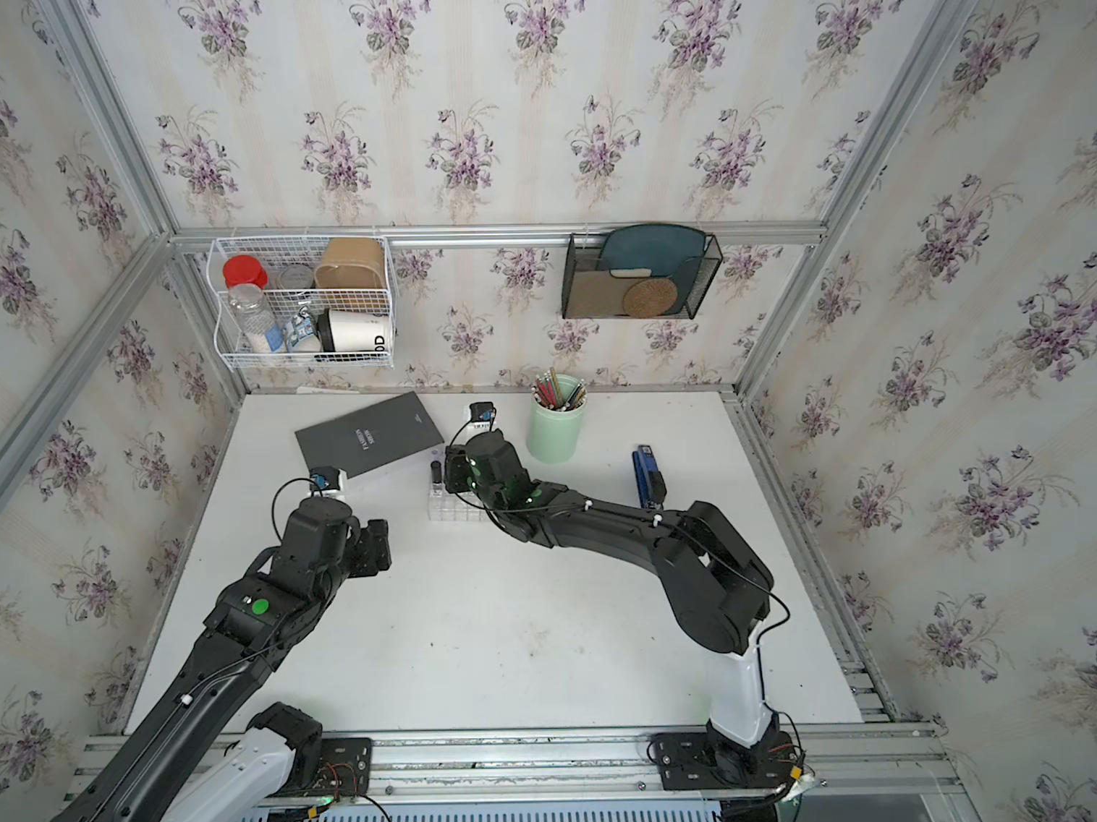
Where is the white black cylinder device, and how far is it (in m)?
(339, 330), 0.941 m
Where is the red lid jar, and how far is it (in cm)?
(237, 269), 93.0 cm
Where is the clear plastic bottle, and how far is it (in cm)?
(255, 322), 92.9 cm
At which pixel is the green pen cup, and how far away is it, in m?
(559, 406), 0.981 m
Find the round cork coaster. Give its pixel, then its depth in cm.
(644, 299), 99.4 cm
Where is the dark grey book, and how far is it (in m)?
(312, 440), 1.096 m
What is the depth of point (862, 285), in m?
0.920
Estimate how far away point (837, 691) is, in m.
0.826
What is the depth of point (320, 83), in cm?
80.8
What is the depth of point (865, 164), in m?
0.863
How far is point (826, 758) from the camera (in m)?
0.764
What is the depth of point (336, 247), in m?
0.932
